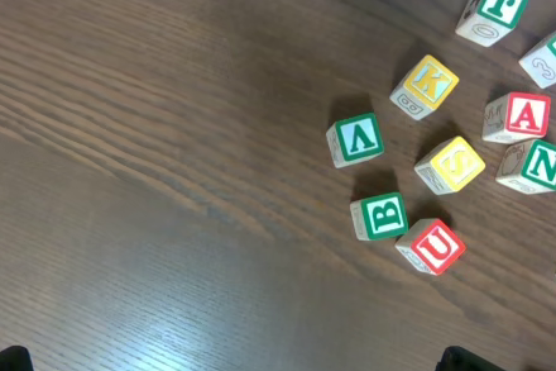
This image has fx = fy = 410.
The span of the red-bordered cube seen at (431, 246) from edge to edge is 3.7 cm.
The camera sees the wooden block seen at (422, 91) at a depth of 29.6 cm.
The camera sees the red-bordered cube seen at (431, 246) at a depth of 29.4 cm.
